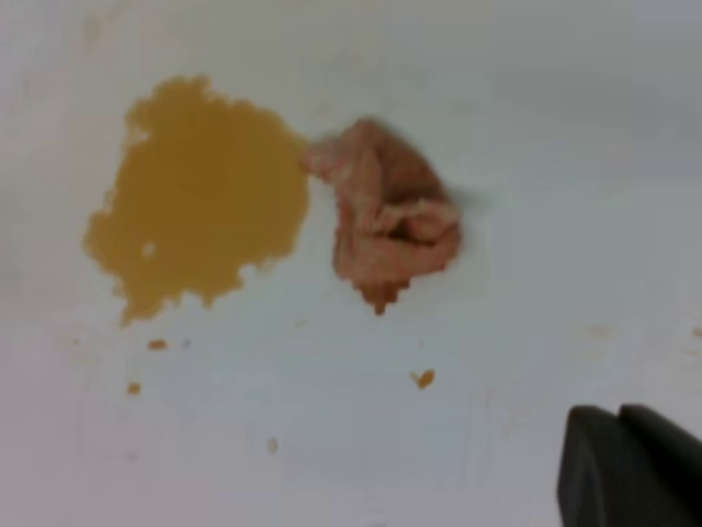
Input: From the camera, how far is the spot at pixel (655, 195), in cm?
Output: Seen from the camera, the spot at pixel (655, 195) lies at a depth of 30.4 cm.
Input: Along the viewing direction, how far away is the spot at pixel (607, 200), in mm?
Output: The range from the camera to the spot at pixel (607, 200) is 307 mm.
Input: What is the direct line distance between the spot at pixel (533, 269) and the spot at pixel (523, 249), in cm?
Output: Straight-line distance, the spot at pixel (533, 269) to the spot at pixel (523, 249): 1.3 cm.
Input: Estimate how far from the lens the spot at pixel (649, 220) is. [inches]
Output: The spot at pixel (649, 220) lies at roughly 12.0 in from the camera.
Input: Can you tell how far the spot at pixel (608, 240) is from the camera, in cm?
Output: Looking through the camera, the spot at pixel (608, 240) is about 30.6 cm away.
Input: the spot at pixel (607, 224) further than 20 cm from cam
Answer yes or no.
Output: Yes.
